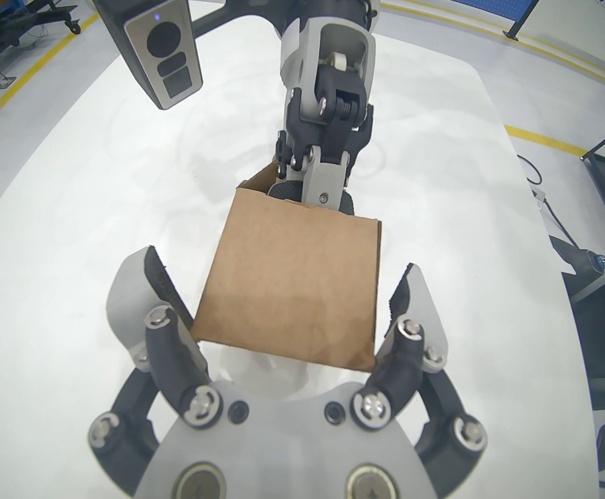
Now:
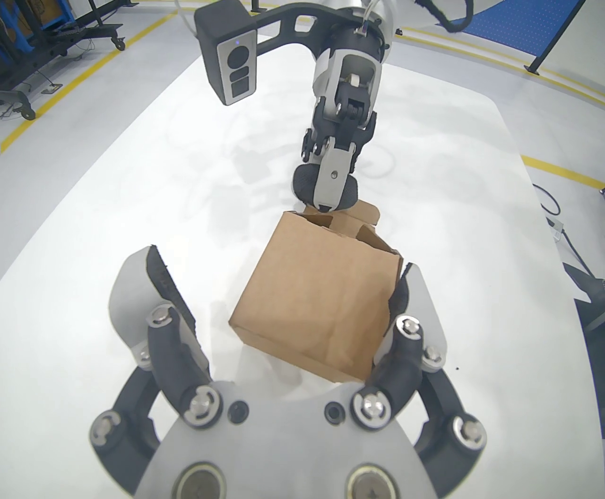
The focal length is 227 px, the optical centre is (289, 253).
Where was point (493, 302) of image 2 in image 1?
[484, 297]
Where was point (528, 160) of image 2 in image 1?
[510, 130]
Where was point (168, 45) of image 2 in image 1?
hidden
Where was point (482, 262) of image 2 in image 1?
[471, 252]
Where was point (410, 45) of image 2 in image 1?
[385, 12]
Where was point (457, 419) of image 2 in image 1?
on the gripper
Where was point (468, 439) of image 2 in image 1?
on the gripper
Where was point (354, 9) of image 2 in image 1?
out of view
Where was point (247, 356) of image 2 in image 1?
hidden
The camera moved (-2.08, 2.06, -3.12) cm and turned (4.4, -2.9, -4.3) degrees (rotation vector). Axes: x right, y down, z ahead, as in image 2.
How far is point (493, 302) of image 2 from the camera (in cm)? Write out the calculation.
Match in image 1: (484, 297)
Lens distortion: too large to triangulate
Depth ≈ 22.5 cm
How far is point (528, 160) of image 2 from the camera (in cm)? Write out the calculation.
Match in image 1: (510, 130)
Lens distortion: too large to triangulate
Depth ≈ 133.3 cm
